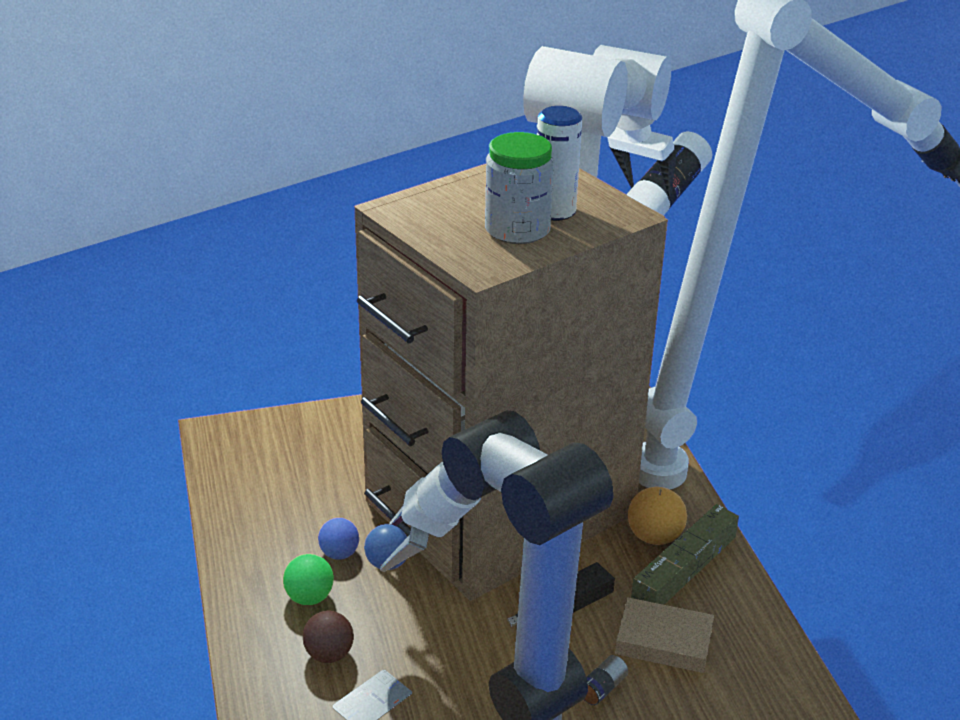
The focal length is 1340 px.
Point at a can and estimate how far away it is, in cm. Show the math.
Pixel: (564, 156)
Edge pixels: (559, 105), (559, 220)
Size in pixels = 220 - 105 = 115 px
Physical size ≈ 14.1 cm
Depth = focal length · physical size / size in pixels = 1340 · 14.1 / 115 = 164.3 cm
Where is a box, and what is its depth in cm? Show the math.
Pixel: (664, 635)
Edge pixels: (620, 625), (708, 644)
Size in pixels = √((708 - 620)² + (644 - 625)²) = 90 px
Physical size ≈ 11.3 cm
Depth = focal length · physical size / size in pixels = 1340 · 11.3 / 90 = 168.2 cm
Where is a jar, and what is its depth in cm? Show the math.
Pixel: (519, 187)
Edge pixels: (517, 243), (520, 132)
Size in pixels = √((520 - 517)² + (243 - 132)²) = 111 px
Physical size ≈ 13.1 cm
Depth = focal length · physical size / size in pixels = 1340 · 13.1 / 111 = 158.1 cm
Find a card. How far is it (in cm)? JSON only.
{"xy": [373, 698], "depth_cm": 164.8}
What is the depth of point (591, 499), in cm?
129.9
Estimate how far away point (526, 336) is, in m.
1.606
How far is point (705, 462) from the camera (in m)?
3.103
